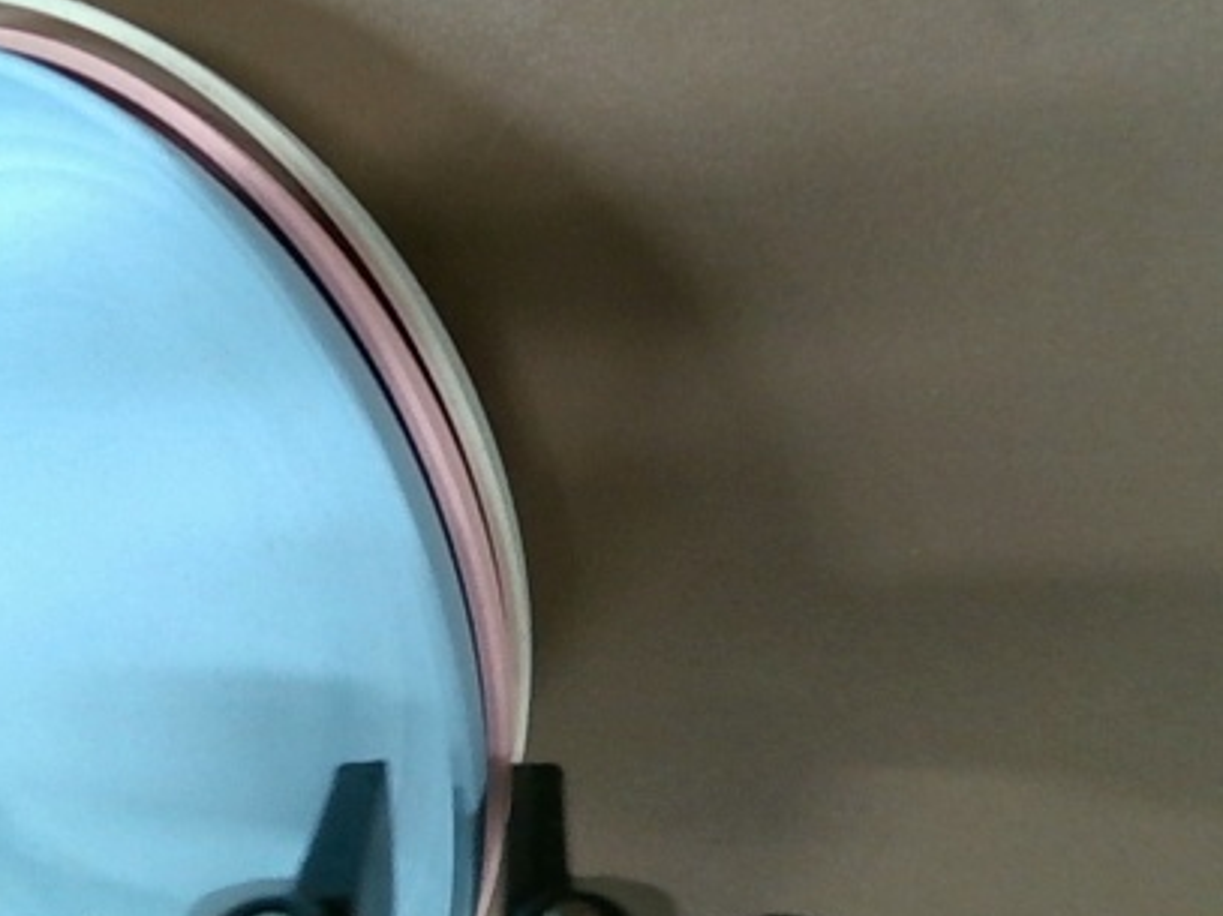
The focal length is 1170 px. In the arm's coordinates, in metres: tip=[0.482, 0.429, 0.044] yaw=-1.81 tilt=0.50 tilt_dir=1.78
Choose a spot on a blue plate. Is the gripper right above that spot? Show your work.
Blue plate: at (49, 545)
Where the gripper would land: (446, 828)
Offset right in the picture ~ -0.092 m
Offset up in the picture ~ 0.018 m
Picture right, in the arm's axes = (cos(yaw), sin(yaw)) = (cos(-1.81), sin(-1.81)) = (-0.237, -0.972)
Picture up, in the arm's axes = (-sin(yaw), cos(yaw)) = (0.972, -0.237)
Move = offset right * picture right + offset up * picture up = -0.092 * (-0.237, -0.972) + 0.018 * (0.972, -0.237) = (0.039, 0.085) m
Goal = tip + move = (0.482, 0.429) + (0.039, 0.085) = (0.521, 0.514) m
Distance to move = sqrt(0.039**2 + 0.085**2) = 0.094 m
Lined up (within 0.02 m)? 0.094 >= 0.02, so no
